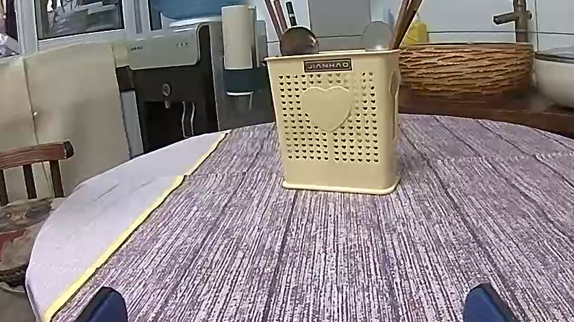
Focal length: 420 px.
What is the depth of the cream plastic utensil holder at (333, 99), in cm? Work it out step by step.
Physical span ≈ 13.5 cm
Opposite edges: (276, 122), (396, 122)
Apparent span = 396 - 276 = 120 px
Depth = focal length · physical span / apparent span = 420 · 13.5 / 120 = 47.2 cm
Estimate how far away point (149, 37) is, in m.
1.106
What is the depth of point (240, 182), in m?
0.535
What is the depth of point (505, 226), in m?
0.347
